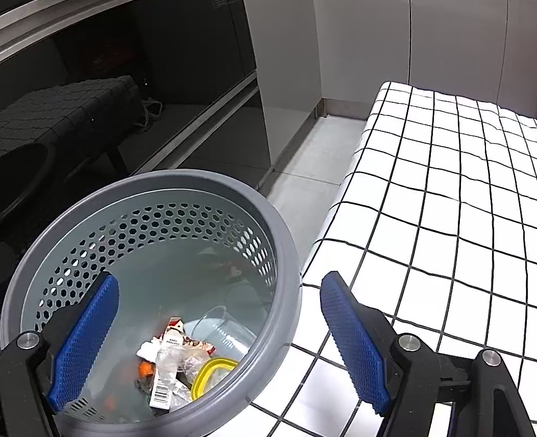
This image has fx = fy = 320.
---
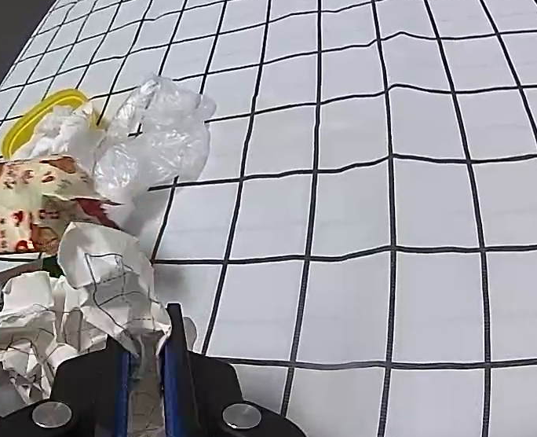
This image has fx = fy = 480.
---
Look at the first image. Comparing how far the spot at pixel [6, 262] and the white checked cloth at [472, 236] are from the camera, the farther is the white checked cloth at [472, 236].
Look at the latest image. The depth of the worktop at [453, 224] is 0.195 metres.
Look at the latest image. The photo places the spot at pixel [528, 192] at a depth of 0.193 metres.
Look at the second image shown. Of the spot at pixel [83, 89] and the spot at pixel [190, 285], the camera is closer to the spot at pixel [190, 285].
